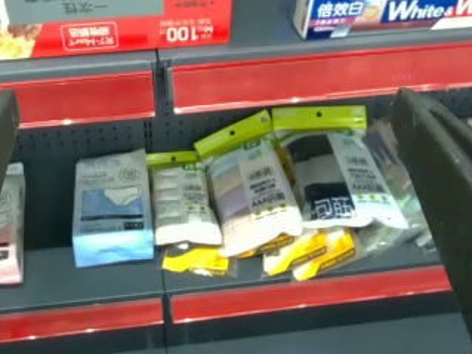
> How about the packet at (187,224), does it exceed 1.9 in across?
Yes.
